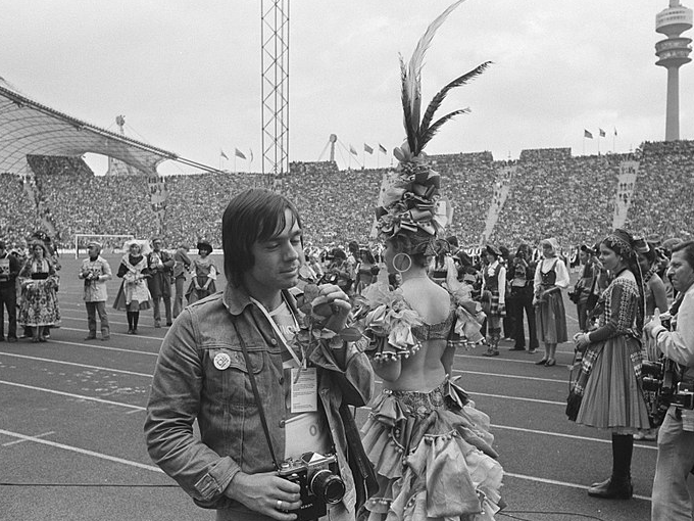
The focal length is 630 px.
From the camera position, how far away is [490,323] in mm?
11351

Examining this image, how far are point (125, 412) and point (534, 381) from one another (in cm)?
546

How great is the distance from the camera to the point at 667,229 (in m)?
45.4

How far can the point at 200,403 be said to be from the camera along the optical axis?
184cm

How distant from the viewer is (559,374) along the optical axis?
948 centimetres

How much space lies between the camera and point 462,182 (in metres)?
58.7

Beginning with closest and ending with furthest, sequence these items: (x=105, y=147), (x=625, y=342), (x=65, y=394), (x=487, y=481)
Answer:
(x=487, y=481) → (x=625, y=342) → (x=65, y=394) → (x=105, y=147)

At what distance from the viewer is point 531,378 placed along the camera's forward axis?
919cm

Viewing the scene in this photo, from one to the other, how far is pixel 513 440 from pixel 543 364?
4.39 meters

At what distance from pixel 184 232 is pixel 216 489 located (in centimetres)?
6401

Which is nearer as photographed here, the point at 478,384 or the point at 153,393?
the point at 153,393

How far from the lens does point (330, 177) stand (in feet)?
217

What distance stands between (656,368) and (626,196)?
169 feet

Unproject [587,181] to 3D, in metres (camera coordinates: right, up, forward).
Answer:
(20.26, 6.67, 52.75)

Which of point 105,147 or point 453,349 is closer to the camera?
point 453,349

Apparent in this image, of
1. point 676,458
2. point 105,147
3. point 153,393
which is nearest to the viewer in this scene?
point 153,393

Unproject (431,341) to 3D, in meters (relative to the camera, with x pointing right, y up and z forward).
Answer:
(0.45, -0.43, 3.37)

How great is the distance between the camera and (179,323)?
1.84 metres

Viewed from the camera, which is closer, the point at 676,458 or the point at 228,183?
the point at 676,458

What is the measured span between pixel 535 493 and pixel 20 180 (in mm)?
73107

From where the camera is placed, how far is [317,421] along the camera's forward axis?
197cm

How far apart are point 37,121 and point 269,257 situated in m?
61.9

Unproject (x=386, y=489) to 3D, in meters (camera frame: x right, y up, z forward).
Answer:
(0.20, -1.17, 3.24)
